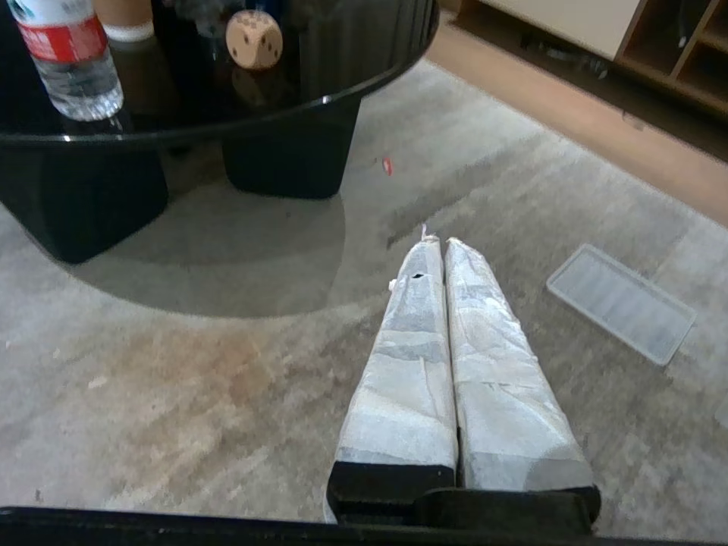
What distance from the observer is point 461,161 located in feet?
4.158

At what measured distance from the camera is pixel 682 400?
835 mm

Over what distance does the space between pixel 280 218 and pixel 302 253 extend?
11.6 centimetres

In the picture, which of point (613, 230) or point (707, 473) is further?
point (613, 230)

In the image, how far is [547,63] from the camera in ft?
5.616

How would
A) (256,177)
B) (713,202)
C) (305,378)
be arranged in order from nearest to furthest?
1. (305,378)
2. (256,177)
3. (713,202)

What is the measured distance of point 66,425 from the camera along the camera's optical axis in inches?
29.43

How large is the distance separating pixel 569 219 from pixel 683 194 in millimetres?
396

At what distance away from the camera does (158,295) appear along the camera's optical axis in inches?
36.07

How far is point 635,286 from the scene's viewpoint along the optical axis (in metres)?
1.009

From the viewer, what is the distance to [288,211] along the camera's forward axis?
1089 mm

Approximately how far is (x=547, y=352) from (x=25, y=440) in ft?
2.770

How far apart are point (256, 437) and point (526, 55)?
1610mm

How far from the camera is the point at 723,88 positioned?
136.8cm

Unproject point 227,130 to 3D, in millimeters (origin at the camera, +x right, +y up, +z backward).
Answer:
(-146, 153, -538)

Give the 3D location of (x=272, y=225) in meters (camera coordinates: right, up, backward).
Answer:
(-0.193, 0.099, -1.057)

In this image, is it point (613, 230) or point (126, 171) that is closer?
point (126, 171)

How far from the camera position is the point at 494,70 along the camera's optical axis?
5.386ft

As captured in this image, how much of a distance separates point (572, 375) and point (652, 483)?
0.206 meters

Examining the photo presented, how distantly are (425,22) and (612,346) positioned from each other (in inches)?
26.30

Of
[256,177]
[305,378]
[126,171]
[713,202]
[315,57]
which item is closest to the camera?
[315,57]

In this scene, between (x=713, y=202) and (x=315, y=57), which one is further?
(x=713, y=202)

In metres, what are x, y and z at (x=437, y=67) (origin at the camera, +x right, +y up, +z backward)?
(0.245, 0.679, -1.617)
